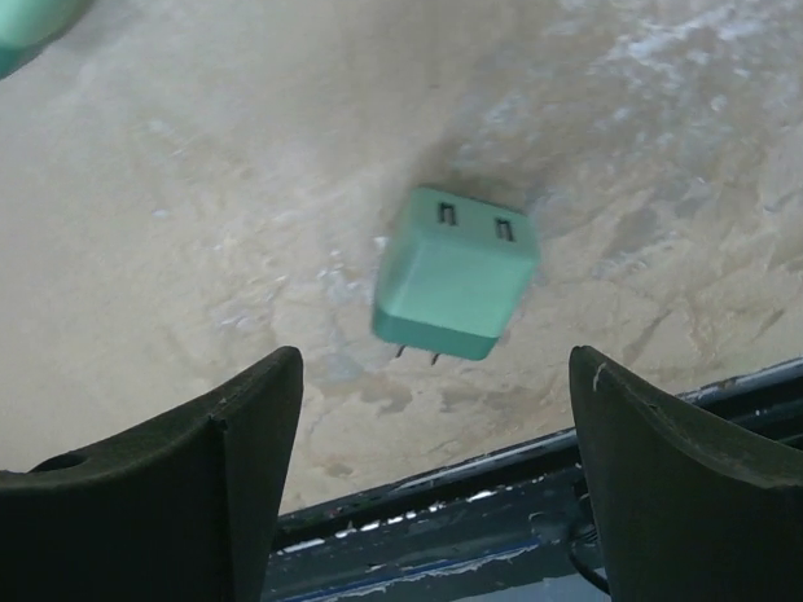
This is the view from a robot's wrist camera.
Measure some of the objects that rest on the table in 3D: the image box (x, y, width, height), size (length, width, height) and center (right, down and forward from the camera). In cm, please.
- green power adapter: [372, 185, 168, 175]; [4.3, 4.1, 2.7]; [1.4, -1.0, 17.6] cm

